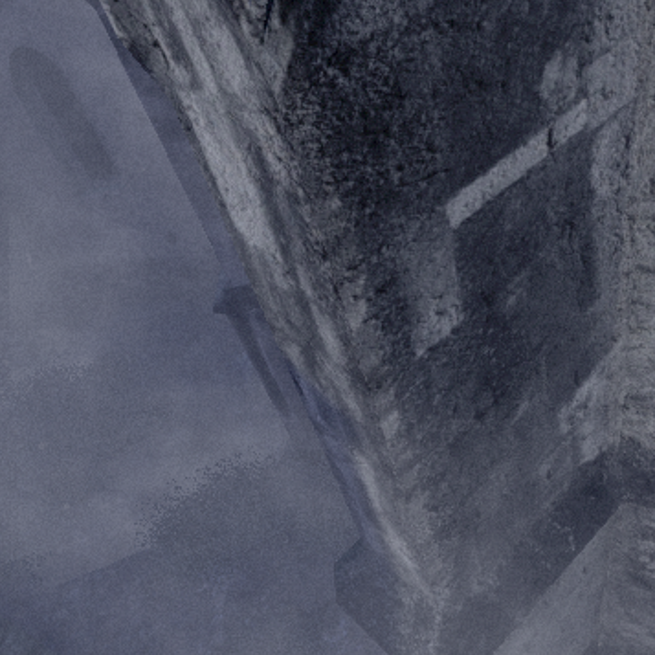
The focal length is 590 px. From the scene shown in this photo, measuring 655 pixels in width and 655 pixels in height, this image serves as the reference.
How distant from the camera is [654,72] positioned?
1.85 m

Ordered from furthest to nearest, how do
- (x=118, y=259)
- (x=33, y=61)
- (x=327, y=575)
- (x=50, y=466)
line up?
(x=118, y=259)
(x=33, y=61)
(x=50, y=466)
(x=327, y=575)

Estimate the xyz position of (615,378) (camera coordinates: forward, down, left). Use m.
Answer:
(2.57, 0.23, -1.25)

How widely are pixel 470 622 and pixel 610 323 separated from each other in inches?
54.7

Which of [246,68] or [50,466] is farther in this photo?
[50,466]

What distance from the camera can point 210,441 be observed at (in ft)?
22.9

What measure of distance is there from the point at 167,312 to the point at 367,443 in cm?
880

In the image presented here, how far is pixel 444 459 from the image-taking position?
77.3 inches

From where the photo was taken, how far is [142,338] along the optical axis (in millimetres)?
9742

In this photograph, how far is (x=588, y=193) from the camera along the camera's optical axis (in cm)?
190

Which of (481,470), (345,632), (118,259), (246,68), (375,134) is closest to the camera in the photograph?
(246,68)

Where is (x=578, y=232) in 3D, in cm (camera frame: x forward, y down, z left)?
(195, -30, -81)

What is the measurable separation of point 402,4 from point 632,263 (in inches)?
58.4

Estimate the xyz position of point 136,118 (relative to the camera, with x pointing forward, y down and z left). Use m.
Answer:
(8.24, -2.82, 2.62)

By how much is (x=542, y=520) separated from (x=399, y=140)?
2029 millimetres

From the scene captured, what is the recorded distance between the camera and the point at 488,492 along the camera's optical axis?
7.39 ft

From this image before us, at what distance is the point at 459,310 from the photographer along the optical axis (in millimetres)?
1710

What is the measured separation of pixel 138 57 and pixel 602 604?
3.97 metres

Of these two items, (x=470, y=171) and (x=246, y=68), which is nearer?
(x=246, y=68)

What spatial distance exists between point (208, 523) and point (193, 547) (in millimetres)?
302

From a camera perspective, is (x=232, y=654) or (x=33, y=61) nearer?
(x=232, y=654)

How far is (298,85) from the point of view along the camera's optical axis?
114 centimetres

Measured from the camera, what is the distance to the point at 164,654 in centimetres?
530
